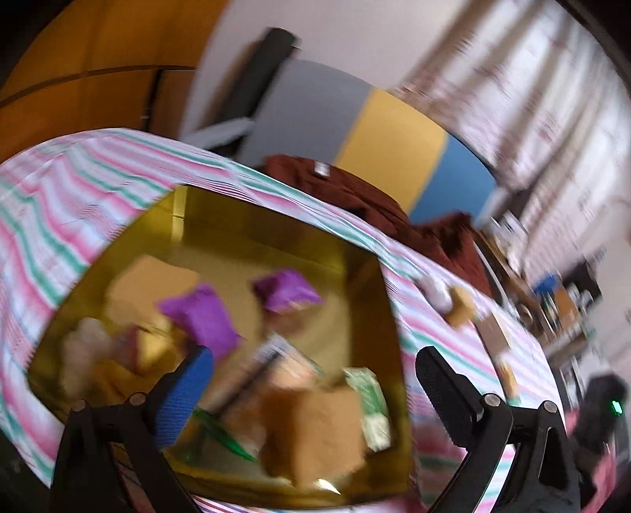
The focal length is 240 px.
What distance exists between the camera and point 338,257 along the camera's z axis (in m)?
0.309

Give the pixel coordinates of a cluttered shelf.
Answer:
(552, 308)

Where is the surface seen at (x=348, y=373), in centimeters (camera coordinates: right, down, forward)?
(2.8, 7.9, 18.6)

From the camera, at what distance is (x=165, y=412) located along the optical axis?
6.1 centimetres

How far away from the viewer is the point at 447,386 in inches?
2.93

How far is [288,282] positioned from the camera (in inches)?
9.18

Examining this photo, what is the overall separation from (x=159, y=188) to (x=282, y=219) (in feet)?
0.679

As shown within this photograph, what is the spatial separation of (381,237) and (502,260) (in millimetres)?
1070

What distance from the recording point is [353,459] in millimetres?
126

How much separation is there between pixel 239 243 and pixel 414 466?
0.962 feet

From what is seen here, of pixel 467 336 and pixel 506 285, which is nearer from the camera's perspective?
pixel 467 336

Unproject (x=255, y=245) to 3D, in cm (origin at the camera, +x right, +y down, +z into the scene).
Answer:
(-7.3, -3.8, 29.7)

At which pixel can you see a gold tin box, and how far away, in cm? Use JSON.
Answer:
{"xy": [355, 252], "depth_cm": 30.2}

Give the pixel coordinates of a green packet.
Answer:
(366, 394)

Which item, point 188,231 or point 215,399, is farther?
point 188,231

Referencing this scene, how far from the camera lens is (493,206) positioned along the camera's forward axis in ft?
3.843

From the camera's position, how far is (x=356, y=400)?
6.06 inches

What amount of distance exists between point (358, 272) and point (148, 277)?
0.812 ft

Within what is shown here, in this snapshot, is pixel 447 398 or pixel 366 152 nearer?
pixel 447 398

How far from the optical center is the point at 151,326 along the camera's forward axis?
0.142 m

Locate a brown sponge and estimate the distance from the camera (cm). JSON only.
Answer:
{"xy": [319, 425], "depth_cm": 12.9}
